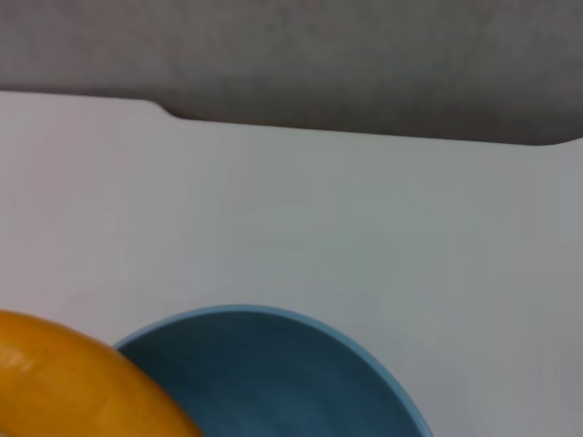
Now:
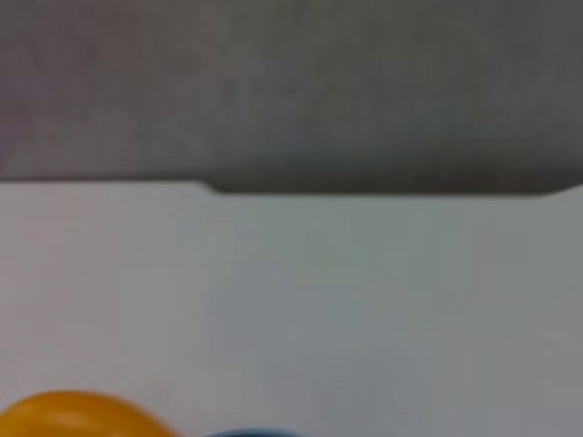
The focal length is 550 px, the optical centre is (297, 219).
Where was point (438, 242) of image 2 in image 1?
[428, 203]
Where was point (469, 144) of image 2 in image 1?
[472, 86]
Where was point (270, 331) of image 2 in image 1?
[230, 298]
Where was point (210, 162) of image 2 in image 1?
[169, 81]
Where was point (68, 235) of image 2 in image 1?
[2, 157]
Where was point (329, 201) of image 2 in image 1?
[305, 141]
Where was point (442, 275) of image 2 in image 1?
[430, 245]
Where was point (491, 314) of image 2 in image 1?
[484, 298]
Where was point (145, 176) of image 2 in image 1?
[93, 90]
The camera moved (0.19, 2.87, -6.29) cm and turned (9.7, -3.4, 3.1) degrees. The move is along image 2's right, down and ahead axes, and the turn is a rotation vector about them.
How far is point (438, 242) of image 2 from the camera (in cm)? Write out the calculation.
Match in image 1: (428, 203)
Lens distortion: small
Without the rotation = (428, 203) rotated by (-9.7, 3.4, -3.1) degrees = (466, 289)
Disparity in y = 289 - 242 = 47 px
Pixels from centre = 289 - 219 = 70 px
Depth = (focal length · move down - pixels from centre · move ahead) / disparity = (550 · 2.87 - 70 · (-6.29)) / 47 = (1578.5 - (-440.3)) / 47 = 2018.8 / 47 = 43.0 cm
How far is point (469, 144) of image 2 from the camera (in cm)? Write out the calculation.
Match in image 1: (472, 86)
Lens distortion: small
Without the rotation = (472, 86) rotated by (-9.7, 3.4, -3.1) degrees = (498, 170)
Disparity in x = 498 - 469 = 29 px
Pixels from centre = 498 - 297 = 201 px
Depth = (focal length · move right - pixels from centre · move ahead) / disparity = (550 · 0.19 - 201 · (-6.29)) / 29 = (104.5 - (-1264.29)) / 29 = 1368.79 / 29 = 47.2 cm
